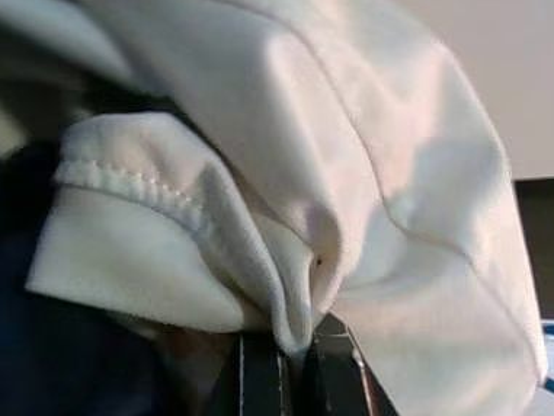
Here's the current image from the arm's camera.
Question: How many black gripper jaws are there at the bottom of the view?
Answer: Two

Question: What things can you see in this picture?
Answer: Pale fabric, black gripper jaws, dark cloth-like area

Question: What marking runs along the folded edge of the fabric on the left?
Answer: A line of stitching

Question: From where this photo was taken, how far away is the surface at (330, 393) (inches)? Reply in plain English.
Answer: Roughly 3.0 inches.

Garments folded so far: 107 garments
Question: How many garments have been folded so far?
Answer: 107 garments

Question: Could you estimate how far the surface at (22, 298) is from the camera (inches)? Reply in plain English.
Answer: I'd estimate 3.5 inches.

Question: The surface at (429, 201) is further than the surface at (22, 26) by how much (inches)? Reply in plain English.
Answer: Just about 1.1 inches.

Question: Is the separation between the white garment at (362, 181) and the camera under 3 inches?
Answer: Nope

